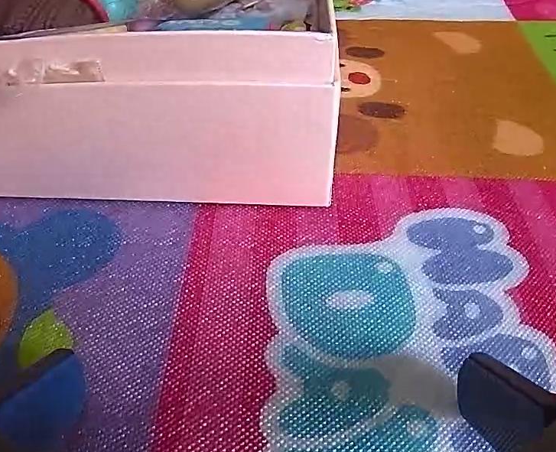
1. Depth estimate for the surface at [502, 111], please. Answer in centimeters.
I'd say 28.1 cm.
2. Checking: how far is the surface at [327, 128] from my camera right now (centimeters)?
Close to 19.1 cm.
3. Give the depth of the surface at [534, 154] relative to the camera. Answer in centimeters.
About 24.9 cm.
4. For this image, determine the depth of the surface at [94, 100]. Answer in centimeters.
That's 18.8 cm.
